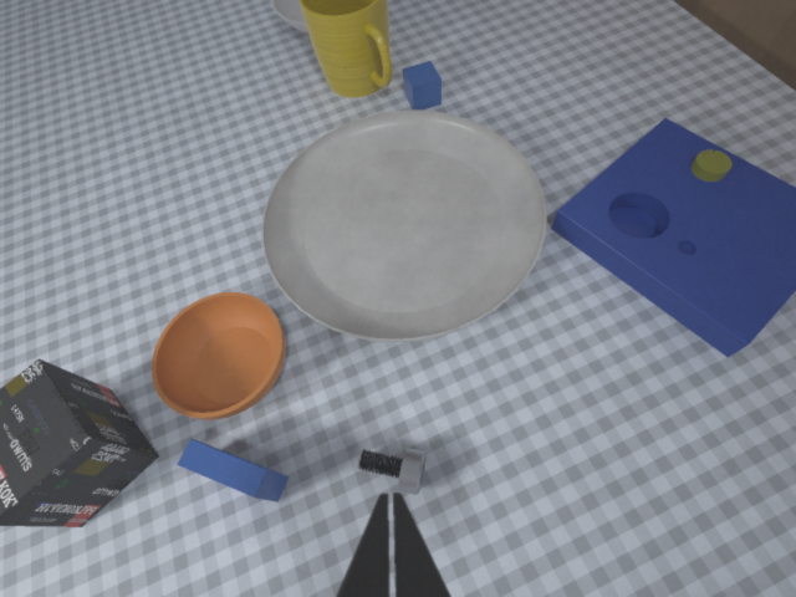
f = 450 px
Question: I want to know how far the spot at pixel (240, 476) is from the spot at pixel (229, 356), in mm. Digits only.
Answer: 122

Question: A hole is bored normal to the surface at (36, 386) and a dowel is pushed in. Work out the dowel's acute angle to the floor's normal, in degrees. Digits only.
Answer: 0

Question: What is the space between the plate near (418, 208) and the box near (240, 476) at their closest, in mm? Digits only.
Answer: 118

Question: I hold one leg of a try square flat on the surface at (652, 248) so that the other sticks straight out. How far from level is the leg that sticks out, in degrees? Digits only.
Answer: 90

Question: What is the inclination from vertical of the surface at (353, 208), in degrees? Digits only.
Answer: 90

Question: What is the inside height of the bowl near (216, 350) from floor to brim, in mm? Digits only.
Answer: 32

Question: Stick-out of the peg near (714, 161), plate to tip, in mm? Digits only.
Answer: 10

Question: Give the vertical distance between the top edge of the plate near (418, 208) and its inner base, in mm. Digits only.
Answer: 22

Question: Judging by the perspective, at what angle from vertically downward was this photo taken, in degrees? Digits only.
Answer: 28

